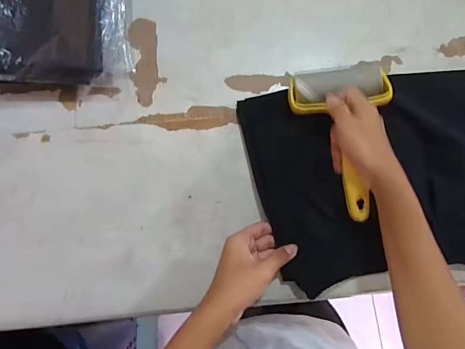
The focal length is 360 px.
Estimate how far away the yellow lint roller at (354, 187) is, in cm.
40.6
